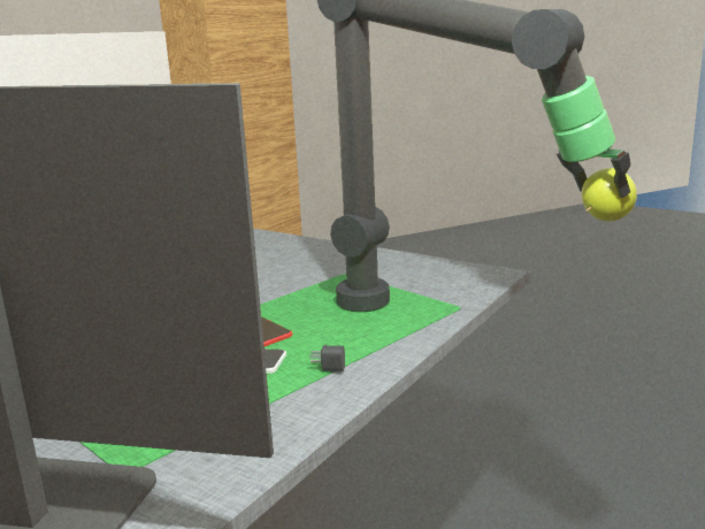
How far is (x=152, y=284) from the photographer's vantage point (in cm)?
63.8

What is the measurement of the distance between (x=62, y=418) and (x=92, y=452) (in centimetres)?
18.2

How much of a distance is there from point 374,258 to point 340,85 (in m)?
0.300

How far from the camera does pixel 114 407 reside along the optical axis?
0.692m

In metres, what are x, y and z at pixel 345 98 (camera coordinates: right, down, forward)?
(-0.011, -0.270, 1.150)

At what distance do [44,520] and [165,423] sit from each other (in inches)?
7.21

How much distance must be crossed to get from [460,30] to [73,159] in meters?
0.576

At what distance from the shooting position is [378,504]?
80.33 inches

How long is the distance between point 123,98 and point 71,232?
13.4 cm

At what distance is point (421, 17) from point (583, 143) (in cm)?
29.5

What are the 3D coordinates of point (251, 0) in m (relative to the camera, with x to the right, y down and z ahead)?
(-0.324, -0.848, 2.291)

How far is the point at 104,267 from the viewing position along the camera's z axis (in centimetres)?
64.4

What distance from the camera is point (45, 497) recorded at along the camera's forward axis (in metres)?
0.778

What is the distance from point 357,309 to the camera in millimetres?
1243

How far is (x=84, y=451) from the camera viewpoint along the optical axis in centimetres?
87.7

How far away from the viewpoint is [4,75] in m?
1.489

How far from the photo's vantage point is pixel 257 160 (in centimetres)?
242.4

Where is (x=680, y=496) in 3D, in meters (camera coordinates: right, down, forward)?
(0.943, 0.667, 1.991)
